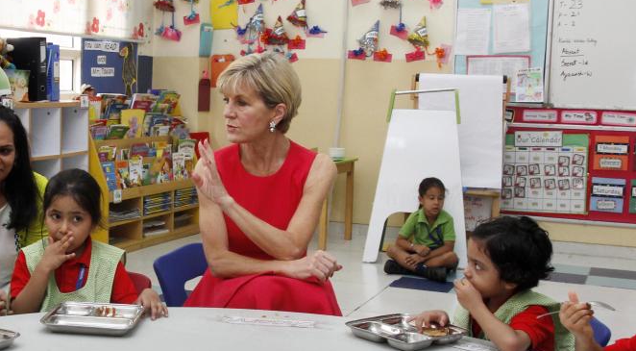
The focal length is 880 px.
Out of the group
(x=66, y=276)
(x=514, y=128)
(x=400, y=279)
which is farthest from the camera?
(x=514, y=128)

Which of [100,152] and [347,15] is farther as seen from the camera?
[347,15]

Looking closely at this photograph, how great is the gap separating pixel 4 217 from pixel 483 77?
390 cm

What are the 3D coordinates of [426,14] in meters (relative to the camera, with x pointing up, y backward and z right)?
(1.08, -6.13, 0.72)

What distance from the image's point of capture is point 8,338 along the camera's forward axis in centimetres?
162

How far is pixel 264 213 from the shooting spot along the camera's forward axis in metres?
2.59

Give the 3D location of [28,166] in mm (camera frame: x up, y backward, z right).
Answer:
(26, -2463, -826)

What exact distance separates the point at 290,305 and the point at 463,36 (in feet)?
13.1

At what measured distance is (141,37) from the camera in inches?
253

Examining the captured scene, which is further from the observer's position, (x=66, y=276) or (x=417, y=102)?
(x=417, y=102)

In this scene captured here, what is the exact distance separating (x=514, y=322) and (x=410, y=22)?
4.49 metres

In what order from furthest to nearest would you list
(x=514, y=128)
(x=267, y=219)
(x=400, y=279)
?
(x=514, y=128) > (x=400, y=279) > (x=267, y=219)

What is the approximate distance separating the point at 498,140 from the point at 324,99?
134 cm

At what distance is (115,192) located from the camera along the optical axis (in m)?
5.34

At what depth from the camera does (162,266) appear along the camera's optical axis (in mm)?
2389

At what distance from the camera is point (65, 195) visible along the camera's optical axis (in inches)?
84.7

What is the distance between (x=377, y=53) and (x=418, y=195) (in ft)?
3.92

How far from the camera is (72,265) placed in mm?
2188

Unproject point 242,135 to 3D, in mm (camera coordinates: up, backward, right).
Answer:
(116, -2553, -218)

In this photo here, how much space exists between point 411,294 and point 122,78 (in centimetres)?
281

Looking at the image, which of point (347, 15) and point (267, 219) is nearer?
point (267, 219)

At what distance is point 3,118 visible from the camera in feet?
7.84

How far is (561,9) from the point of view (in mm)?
5870
